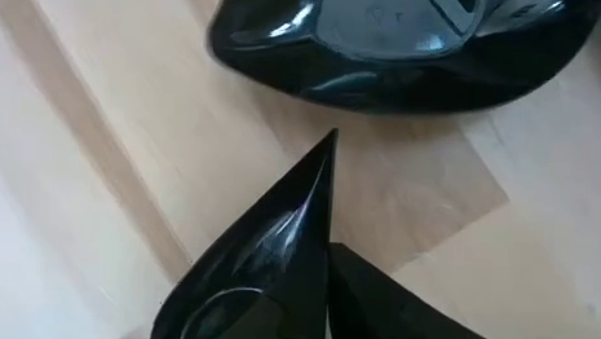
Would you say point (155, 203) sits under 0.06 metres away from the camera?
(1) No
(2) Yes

(1) No

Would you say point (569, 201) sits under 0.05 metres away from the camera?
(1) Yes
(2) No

(2) No

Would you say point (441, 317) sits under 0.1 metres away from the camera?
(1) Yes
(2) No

(1) Yes

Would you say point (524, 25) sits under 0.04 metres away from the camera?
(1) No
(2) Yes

(1) No

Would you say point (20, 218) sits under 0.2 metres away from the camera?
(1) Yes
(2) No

(1) Yes

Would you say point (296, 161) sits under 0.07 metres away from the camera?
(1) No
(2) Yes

(1) No

